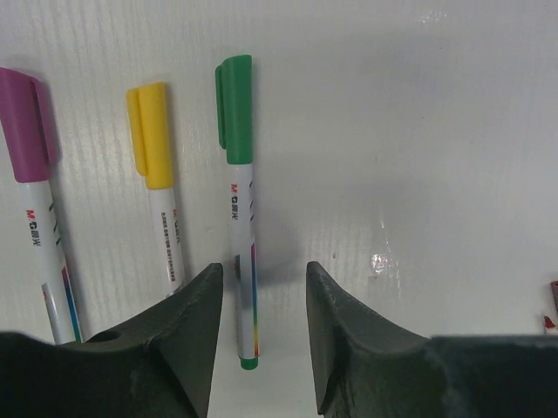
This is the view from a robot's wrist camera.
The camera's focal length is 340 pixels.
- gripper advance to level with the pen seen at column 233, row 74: 44 mm
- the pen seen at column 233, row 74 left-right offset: Left 11 mm
